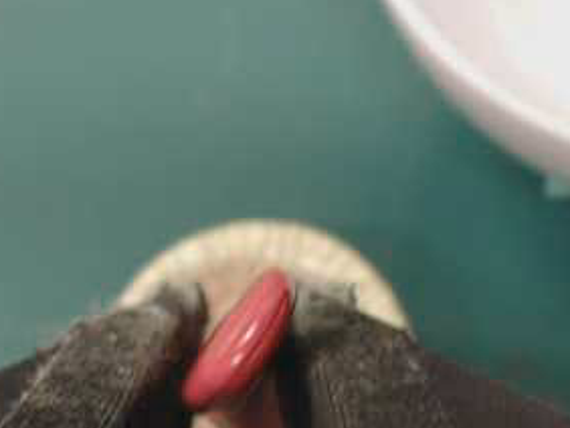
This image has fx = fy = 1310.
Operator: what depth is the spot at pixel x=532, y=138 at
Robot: 244 millimetres, roughly.
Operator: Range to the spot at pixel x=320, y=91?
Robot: About 330 millimetres from the camera.
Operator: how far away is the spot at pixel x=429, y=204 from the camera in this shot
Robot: I'd say 310 millimetres.
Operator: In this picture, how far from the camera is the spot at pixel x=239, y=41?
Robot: Looks like 340 millimetres.
